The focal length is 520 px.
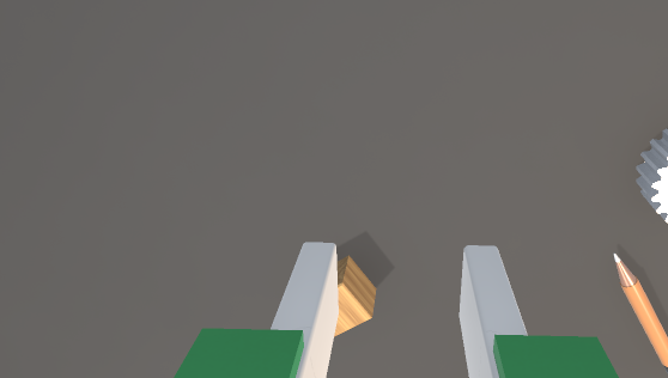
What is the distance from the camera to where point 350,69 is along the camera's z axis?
0.239 m

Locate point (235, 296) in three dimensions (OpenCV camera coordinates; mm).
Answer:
(-56, 62, 309)

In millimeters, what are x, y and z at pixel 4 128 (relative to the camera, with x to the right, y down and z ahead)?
(-164, -30, 282)

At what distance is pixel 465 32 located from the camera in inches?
8.77

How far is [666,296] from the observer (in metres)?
0.264

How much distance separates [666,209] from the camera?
0.222 m

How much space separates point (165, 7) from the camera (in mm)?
241

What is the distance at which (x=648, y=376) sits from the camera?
0.949ft

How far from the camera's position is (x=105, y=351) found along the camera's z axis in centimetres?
34.4

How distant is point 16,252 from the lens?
31.8 cm
